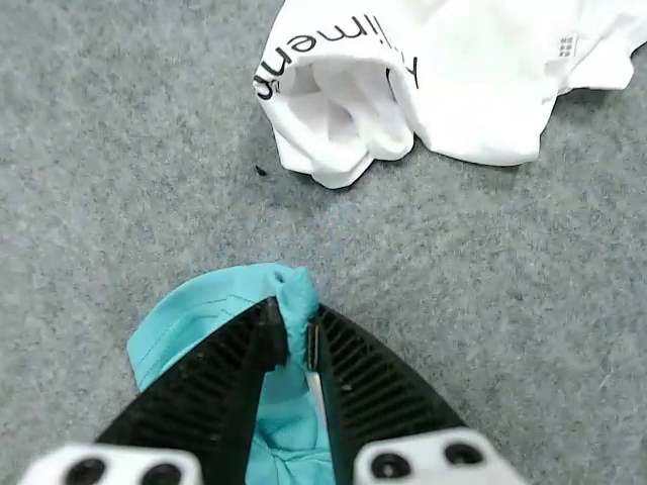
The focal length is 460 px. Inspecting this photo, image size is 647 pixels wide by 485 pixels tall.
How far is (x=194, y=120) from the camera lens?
0.256 m

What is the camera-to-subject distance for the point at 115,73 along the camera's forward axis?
0.255 meters

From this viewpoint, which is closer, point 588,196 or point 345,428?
point 345,428

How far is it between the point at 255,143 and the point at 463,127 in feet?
0.382

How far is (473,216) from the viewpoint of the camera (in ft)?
0.867

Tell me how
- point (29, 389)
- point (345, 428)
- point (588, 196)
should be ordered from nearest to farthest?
point (345, 428) → point (29, 389) → point (588, 196)

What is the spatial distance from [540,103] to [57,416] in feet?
0.990

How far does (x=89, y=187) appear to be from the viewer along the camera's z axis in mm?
245

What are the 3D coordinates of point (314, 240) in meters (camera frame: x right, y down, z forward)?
(0.002, 0.003, 0.253)

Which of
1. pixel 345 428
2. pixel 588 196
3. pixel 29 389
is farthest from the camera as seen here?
pixel 588 196

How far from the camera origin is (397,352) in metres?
0.249

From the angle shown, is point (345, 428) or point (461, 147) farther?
point (461, 147)

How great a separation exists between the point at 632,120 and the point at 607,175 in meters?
0.042

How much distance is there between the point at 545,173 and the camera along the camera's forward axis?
274 mm

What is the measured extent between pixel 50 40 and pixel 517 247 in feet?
0.940

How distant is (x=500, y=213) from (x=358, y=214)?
3.30 inches

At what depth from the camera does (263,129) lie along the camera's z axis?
25.9cm

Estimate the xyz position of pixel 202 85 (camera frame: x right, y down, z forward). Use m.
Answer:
(-0.061, -0.085, 0.259)

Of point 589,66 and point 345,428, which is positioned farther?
point 589,66

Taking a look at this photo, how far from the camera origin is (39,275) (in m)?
0.237

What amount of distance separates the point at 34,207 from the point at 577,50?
12.22 inches

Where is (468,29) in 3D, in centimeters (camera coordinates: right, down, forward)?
(8.7, -11.4, 25.5)

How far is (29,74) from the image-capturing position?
25.1cm
